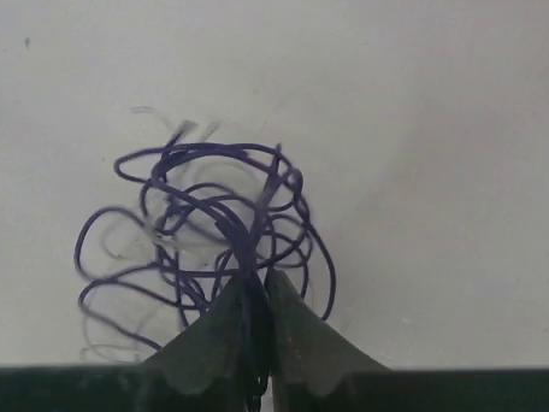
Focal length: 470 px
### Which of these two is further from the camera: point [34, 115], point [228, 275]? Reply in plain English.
That's point [34, 115].

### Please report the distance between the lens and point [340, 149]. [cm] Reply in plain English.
Estimated at 22.3 cm.

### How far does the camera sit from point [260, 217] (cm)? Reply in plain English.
Estimated at 21.5 cm.

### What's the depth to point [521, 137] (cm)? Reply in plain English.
The camera is 21.7 cm from point [521, 137].

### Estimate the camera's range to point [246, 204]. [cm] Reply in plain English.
Maybe 21.9 cm.

